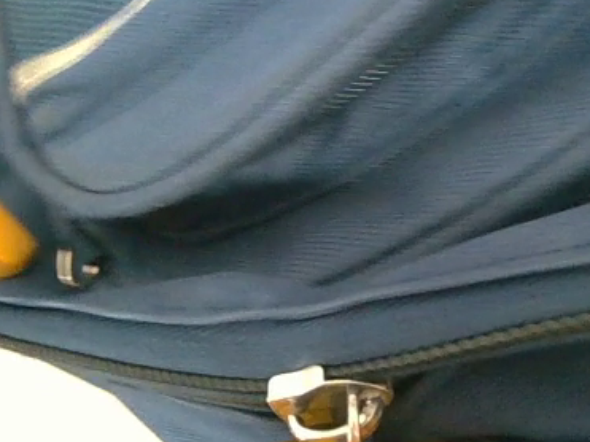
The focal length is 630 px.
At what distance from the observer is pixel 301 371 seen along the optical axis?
0.244 ft

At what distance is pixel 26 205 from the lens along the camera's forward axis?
14.6 cm

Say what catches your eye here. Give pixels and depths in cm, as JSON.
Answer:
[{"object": "metal zip slider", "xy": [322, 399], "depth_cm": 7.4}]

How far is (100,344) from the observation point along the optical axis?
0.315ft

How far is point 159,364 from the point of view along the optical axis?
87 mm

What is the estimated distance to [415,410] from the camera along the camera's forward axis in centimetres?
8.0

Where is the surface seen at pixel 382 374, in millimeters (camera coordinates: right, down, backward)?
(10, 18, -72)

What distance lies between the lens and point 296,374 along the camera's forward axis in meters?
0.07

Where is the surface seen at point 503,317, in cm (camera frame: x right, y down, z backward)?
(2.3, 1.1, -6.8)

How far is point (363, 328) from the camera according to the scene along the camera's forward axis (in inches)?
2.93

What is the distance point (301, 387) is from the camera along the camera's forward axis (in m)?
0.07
